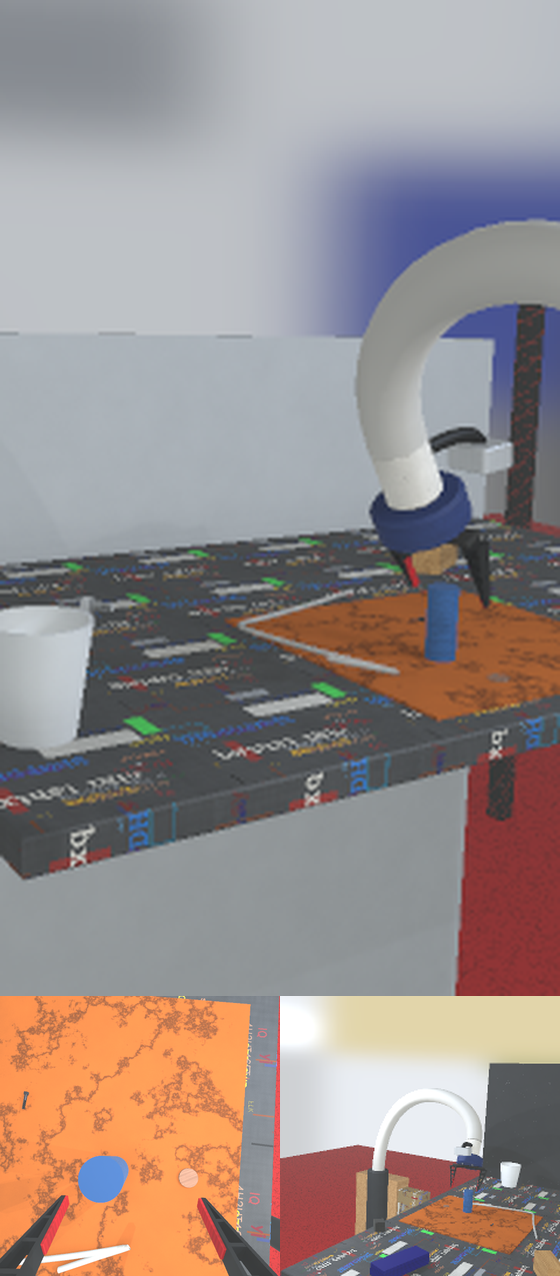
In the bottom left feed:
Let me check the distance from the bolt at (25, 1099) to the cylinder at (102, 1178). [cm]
roughly 14 centimetres
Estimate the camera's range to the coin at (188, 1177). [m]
roughly 0.17 metres
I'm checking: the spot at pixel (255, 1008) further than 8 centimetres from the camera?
yep
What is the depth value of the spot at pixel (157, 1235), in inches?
roughly 7 inches
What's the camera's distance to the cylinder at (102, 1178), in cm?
roughly 11 centimetres
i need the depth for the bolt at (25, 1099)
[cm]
roughly 18 centimetres
